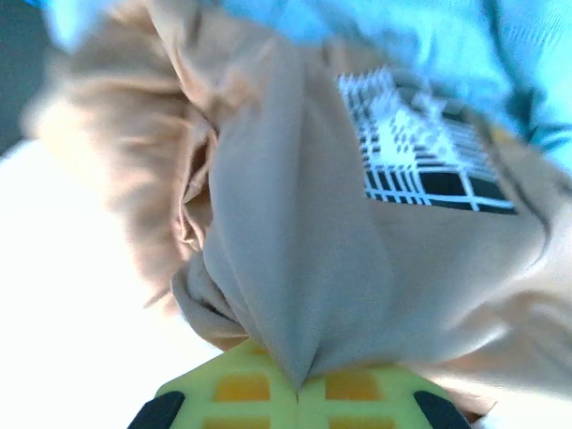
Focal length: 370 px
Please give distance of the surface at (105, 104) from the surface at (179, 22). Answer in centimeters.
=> 5.2 cm
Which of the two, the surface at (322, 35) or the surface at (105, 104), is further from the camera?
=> The surface at (322, 35)
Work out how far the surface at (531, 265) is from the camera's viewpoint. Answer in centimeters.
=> 11.9 cm
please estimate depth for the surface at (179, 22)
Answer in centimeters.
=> 17.1 cm
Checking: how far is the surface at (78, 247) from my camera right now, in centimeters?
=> 29.3 cm
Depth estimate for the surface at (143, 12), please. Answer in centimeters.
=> 17.7 cm
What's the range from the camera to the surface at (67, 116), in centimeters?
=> 15.5 cm
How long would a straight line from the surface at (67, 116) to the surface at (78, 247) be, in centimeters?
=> 17.0 cm
